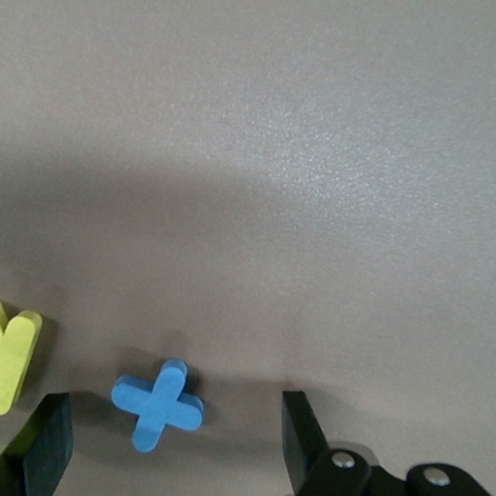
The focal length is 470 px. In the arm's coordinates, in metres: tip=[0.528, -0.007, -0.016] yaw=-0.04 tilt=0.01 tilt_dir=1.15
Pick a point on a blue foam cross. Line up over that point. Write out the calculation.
Blue foam cross: pixel (159, 402)
Where the gripper would land: (175, 410)
Gap right in the image: about -0.004 m
Gap up in the image: about 0.010 m
Image right, in the arm's axes = (cos(yaw), sin(yaw)) = (cos(-0.04), sin(-0.04)) = (0.999, -0.040)
Image up, in the arm's axes = (-sin(yaw), cos(yaw)) = (0.040, 0.999)
Move = gap right * image right + gap up * image up = -0.004 * (0.999, -0.040) + 0.010 * (0.040, 0.999) = (-0.004, 0.010) m
New position = tip + move = (0.528, -0.007) + (-0.004, 0.010) = (0.524, 0.003) m
Distance to move = sqrt((-0.004)^2 + 0.010^2) = 0.011 m
Lined up to begin with (within 0.02 m)? 0.011 < 0.02, so yes
